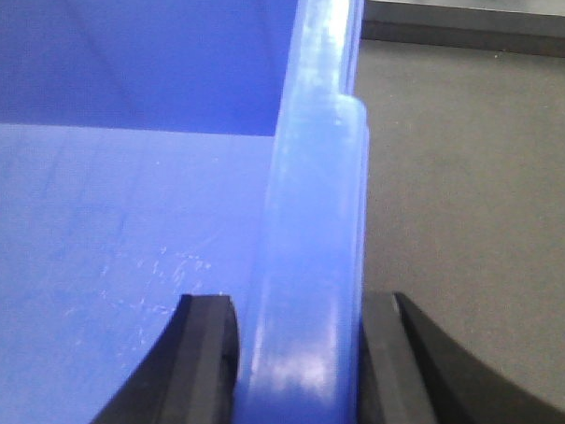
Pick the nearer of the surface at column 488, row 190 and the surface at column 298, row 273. the surface at column 298, row 273
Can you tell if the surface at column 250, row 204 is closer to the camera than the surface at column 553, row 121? yes
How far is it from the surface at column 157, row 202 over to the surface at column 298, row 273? roughly 21.7 cm
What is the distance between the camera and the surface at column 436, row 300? roughly 54.3 cm
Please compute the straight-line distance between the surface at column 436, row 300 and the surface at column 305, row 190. roughly 48.0 cm
